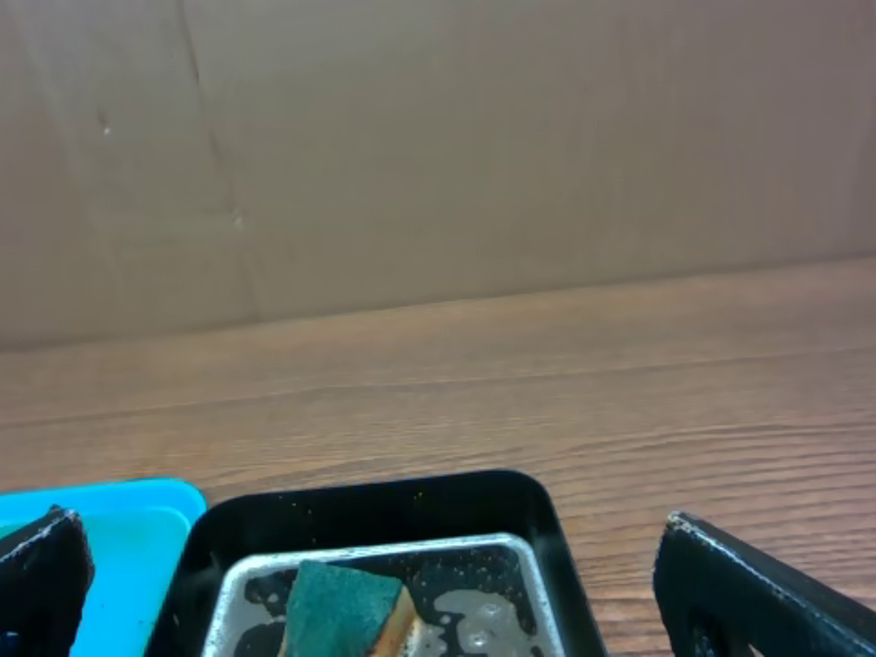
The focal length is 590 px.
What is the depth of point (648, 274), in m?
0.606
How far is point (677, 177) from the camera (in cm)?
56.1
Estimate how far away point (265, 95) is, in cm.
54.6
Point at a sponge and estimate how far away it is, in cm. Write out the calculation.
Position in the image: (351, 617)
Edge pixels: (287, 607), (411, 627)
Size in the image = sqrt((411 - 287)^2 + (627 - 607)^2) = 126 px
True size: about 5.7 cm
Distance from the camera = focal length * true size / size in the image = 590 * 5.7 / 126 = 26.7 cm
